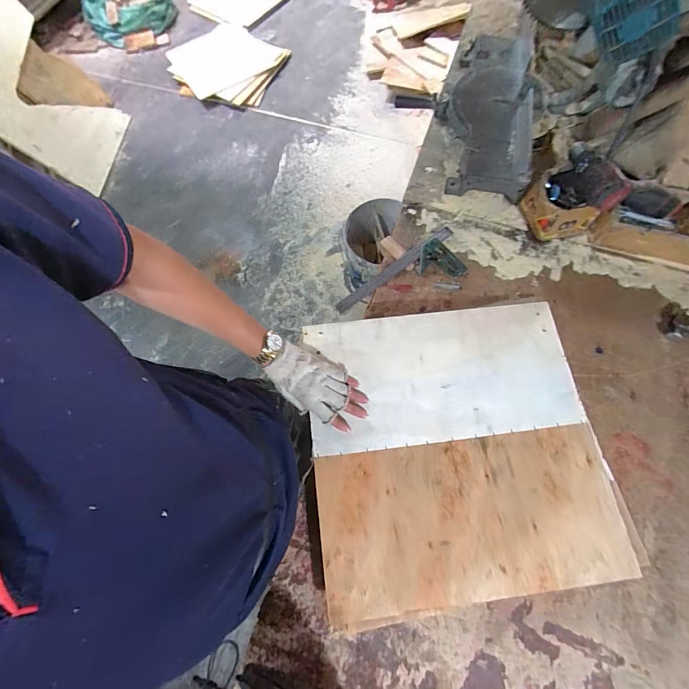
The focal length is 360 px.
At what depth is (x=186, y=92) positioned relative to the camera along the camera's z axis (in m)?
1.87

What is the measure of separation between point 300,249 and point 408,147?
65.4 cm

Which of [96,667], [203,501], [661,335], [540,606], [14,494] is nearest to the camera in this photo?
[14,494]

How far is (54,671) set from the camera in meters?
0.18

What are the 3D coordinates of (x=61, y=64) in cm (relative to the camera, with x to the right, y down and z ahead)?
(-127.7, -126.7, 163.9)

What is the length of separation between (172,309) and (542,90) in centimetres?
84.7

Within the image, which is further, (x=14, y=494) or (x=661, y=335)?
(x=661, y=335)

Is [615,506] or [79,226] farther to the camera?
[615,506]

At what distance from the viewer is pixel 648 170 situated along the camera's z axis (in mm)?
692

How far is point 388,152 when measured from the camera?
163.9cm

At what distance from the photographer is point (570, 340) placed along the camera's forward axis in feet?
2.19

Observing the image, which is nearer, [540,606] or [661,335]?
[540,606]

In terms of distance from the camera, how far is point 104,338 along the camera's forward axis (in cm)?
26.6

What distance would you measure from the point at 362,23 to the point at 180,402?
225.0 cm

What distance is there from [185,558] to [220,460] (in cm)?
9.2

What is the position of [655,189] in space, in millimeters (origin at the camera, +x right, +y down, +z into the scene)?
(558, -278, 650)

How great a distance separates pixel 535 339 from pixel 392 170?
3.993 feet

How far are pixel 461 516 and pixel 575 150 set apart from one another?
0.68m

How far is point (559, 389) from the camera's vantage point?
0.62 metres

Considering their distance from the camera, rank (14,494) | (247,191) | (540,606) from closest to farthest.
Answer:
(14,494) → (540,606) → (247,191)

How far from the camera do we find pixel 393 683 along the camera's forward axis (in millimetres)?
512

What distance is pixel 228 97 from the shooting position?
1.82m

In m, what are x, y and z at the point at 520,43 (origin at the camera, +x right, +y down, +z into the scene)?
(0.389, -0.665, 0.801)
